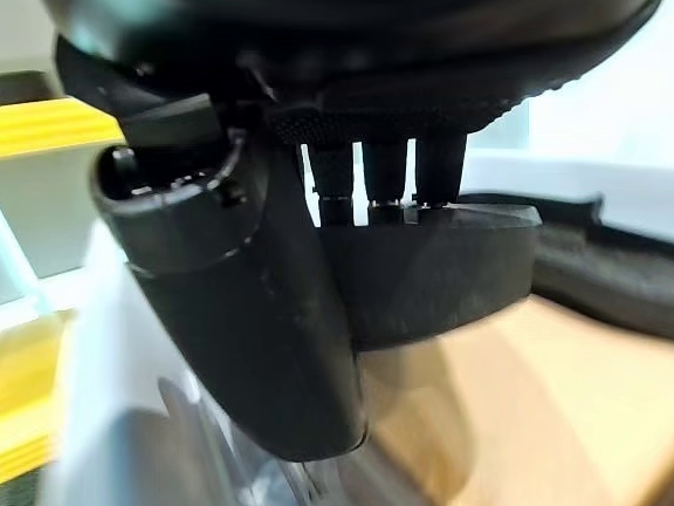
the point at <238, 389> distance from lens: 0.067m
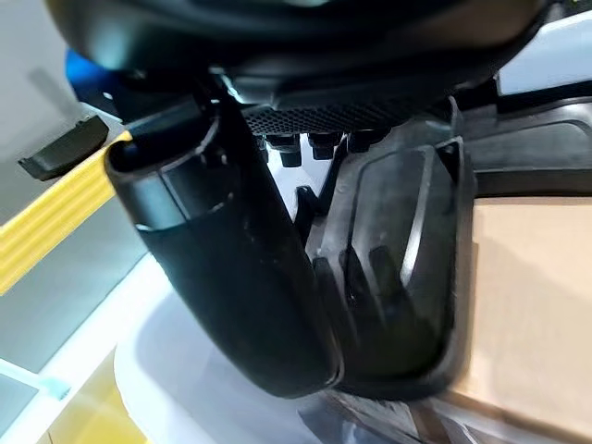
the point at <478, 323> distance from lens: 0.168m
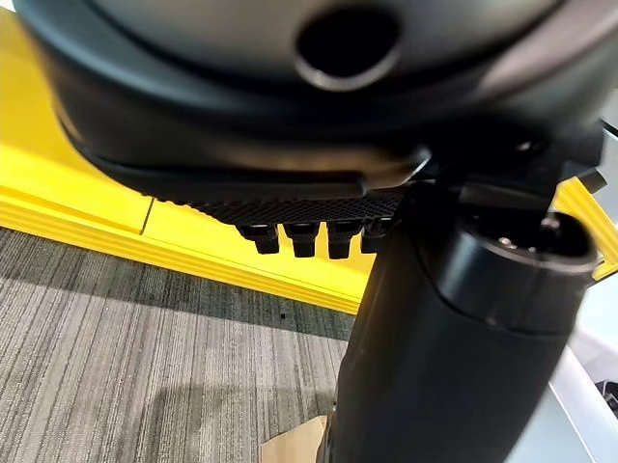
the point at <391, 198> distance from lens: 0.078m
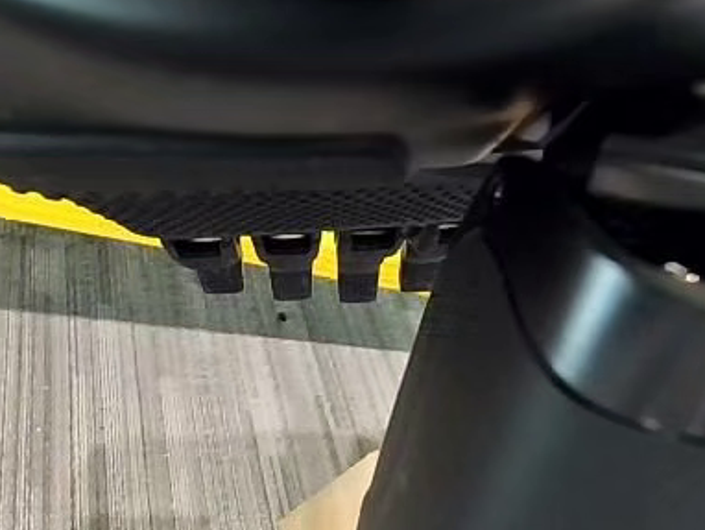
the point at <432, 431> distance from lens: 0.073m
